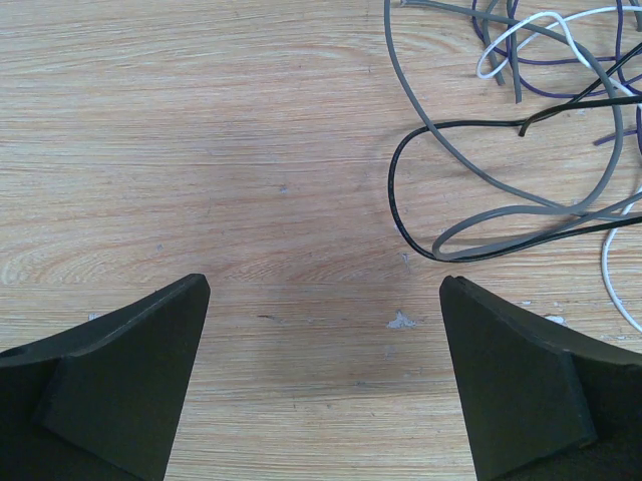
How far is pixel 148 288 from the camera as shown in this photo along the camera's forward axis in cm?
18.5

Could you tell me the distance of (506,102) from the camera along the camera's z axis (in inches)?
7.76

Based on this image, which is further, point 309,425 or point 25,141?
point 25,141

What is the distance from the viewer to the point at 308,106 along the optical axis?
204 millimetres

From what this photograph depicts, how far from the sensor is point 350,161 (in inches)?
7.67

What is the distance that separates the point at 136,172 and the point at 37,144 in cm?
6.1

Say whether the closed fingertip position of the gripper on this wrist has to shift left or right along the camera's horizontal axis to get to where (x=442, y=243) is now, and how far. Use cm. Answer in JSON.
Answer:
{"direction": "right", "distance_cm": 6.2}

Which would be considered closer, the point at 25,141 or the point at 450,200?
the point at 450,200

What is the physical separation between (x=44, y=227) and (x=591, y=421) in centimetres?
23.1

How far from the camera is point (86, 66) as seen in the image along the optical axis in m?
0.221

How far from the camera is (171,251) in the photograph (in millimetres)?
189

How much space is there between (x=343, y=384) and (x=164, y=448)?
0.259ft

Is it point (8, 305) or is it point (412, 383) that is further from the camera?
point (8, 305)

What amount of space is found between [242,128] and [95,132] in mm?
80

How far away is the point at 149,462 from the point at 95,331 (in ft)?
0.132

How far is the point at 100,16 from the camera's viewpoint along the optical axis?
0.751 feet

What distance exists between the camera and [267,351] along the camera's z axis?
0.174 meters

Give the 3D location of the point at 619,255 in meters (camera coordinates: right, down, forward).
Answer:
(0.134, 0.006, 0.174)

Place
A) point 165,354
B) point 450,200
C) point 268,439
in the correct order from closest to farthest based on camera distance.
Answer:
point 165,354 → point 268,439 → point 450,200

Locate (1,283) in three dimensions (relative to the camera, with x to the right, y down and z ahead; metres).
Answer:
(-0.158, 0.020, 0.191)

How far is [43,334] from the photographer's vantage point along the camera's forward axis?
183 millimetres

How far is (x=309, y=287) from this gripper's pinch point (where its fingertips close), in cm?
3.1

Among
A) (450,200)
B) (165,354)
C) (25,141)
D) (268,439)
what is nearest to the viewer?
(165,354)

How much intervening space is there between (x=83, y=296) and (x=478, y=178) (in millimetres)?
198

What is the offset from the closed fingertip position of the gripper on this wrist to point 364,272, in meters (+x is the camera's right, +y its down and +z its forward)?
(0.026, -0.004, 0.031)

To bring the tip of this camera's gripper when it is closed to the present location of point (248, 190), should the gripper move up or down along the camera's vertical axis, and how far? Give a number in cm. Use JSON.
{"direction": "up", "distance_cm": 4.3}

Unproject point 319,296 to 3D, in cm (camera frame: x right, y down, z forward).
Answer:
(-0.1, 2.5, 17.9)
